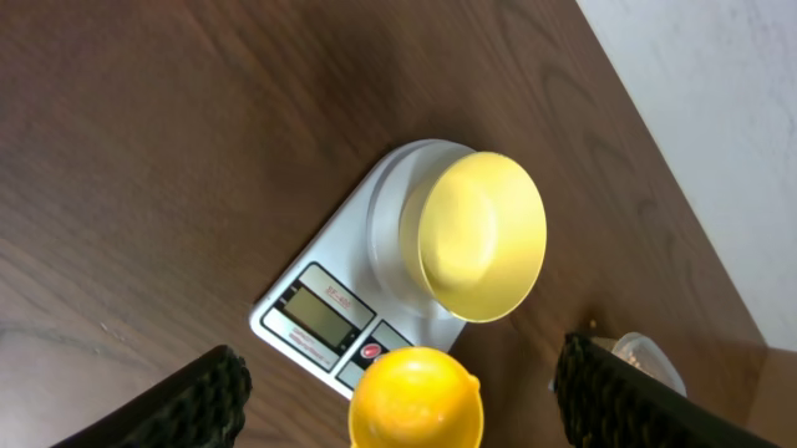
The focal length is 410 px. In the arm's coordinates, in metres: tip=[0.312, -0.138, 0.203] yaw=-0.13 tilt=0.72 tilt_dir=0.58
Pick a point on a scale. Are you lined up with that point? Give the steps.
Scale: pixel (344, 310)
Spot straight below the gripper: (227, 269)
Offset right in the image ~ 0.077 m
Offset up in the image ~ -0.032 m
Image right, in the arm's axes = (cos(yaw), sin(yaw)) = (cos(-0.13), sin(-0.13)) = (0.992, -0.130)
Image up, in the arm's axes = (-sin(yaw), cos(yaw)) = (0.130, 0.992)
Move = offset right * image right + offset up * image up = 0.077 * (0.992, -0.130) + (-0.032) * (0.130, 0.992) = (0.072, -0.042) m
Goal = tip + move = (0.312, -0.138) + (0.072, -0.042) = (0.384, -0.180) m
Length of the move = sqrt(0.072**2 + (-0.042)**2) = 0.083 m
Lined up (within 0.02 m)? 0.083 >= 0.02, so no
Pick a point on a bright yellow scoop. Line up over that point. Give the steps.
Bright yellow scoop: pixel (416, 400)
Spot straight below the gripper: (227, 269)
Offset right in the image ~ 0.065 m
Offset up in the image ~ -0.055 m
Image right, in the arm's axes = (cos(yaw), sin(yaw)) = (cos(-0.13), sin(-0.13)) = (0.992, -0.130)
Image up, in the arm's axes = (-sin(yaw), cos(yaw)) = (0.130, 0.992)
Move = offset right * image right + offset up * image up = 0.065 * (0.992, -0.130) + (-0.055) * (0.130, 0.992) = (0.057, -0.063) m
Goal = tip + move = (0.312, -0.138) + (0.057, -0.063) = (0.369, -0.201) m
Length of the move = sqrt(0.057**2 + (-0.063)**2) = 0.085 m
Lined up to begin with (within 0.02 m)? 0.085 >= 0.02, so no
